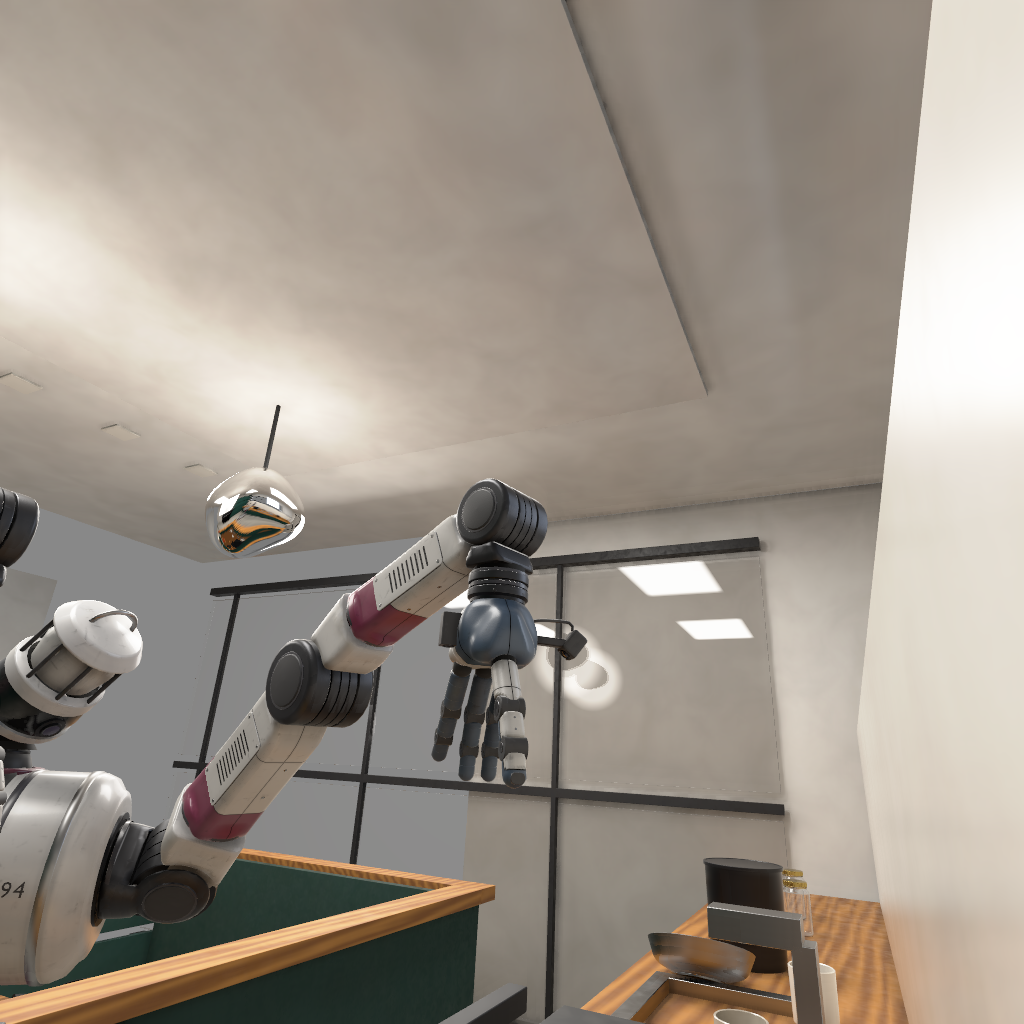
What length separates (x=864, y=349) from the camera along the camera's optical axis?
251.6cm

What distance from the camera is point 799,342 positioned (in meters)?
2.497

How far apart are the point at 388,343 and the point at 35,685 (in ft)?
6.563

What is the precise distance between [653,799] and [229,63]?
11.803 feet

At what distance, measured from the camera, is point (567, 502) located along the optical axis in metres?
4.129

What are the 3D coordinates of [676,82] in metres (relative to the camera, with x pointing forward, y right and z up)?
(1.583, 0.405, 1.059)

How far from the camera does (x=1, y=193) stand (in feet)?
6.474

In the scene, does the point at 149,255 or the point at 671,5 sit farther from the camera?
the point at 149,255

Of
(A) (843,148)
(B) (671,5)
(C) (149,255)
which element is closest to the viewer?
(B) (671,5)

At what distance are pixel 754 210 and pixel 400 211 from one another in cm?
106.8

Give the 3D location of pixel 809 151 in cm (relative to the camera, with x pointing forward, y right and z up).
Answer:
(173.7, 80.5, 97.5)

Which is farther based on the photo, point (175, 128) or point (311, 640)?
point (175, 128)

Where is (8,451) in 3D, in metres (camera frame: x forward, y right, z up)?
(3.846, -3.016, 0.362)

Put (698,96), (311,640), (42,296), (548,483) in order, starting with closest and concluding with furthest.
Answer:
(311,640)
(698,96)
(42,296)
(548,483)

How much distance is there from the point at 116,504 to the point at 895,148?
491.0cm

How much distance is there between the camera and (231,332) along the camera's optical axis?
2.571 meters

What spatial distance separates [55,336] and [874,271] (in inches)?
123.63

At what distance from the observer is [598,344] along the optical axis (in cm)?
251.9

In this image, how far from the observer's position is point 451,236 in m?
2.040

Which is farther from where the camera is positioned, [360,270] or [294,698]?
[360,270]

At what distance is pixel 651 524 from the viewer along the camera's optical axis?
4132mm

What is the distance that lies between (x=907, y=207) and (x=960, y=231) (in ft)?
6.979

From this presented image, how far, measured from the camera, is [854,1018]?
1.431m
